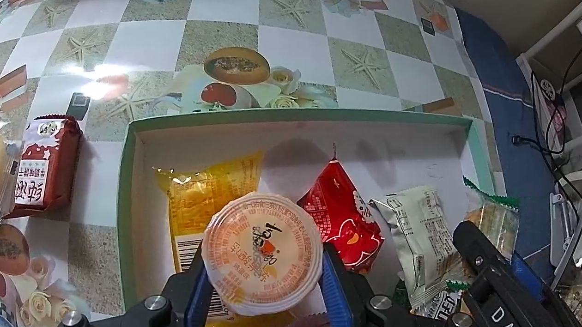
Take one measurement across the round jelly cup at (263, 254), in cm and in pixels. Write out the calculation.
True size ≈ 4.8 cm
Edges: (246, 194), (280, 312)
Apparent size = √((280 − 246)² + (312 − 194)²) = 123 px
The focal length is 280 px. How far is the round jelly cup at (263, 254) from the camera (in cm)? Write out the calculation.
Distance = focal length × true size ÷ apparent size = 280 × 4.8 ÷ 123 = 10.9 cm
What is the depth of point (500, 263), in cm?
10.0
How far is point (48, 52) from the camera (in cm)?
19.5
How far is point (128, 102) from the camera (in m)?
0.195
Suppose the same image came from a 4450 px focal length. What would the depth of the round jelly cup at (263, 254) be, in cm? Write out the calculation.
Distance = focal length × true size ÷ apparent size = 4450 × 4.8 ÷ 123 = 173.7 cm
